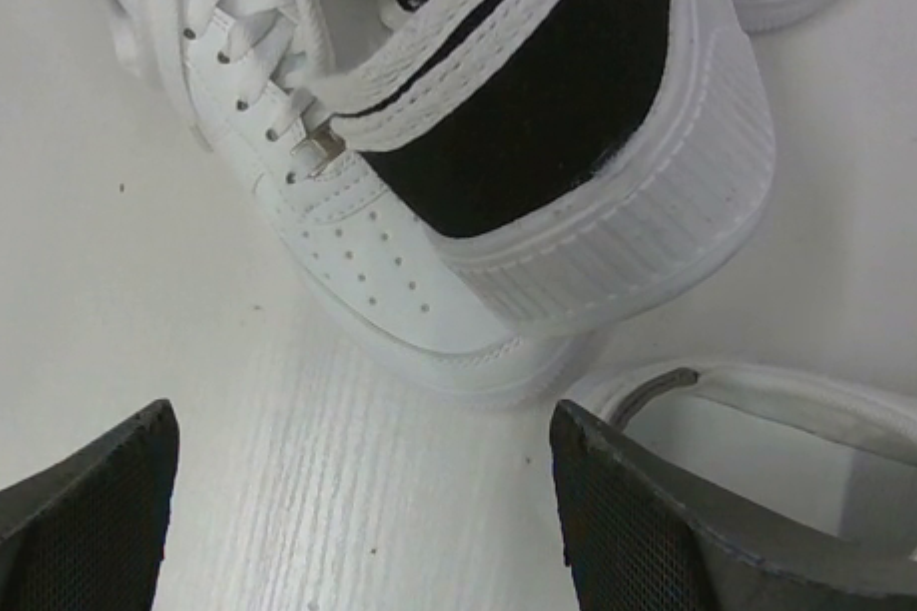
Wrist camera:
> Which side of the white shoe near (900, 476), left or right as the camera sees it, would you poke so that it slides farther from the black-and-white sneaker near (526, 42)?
left
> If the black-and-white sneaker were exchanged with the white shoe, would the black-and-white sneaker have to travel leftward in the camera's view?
no
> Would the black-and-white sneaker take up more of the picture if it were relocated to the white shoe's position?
no
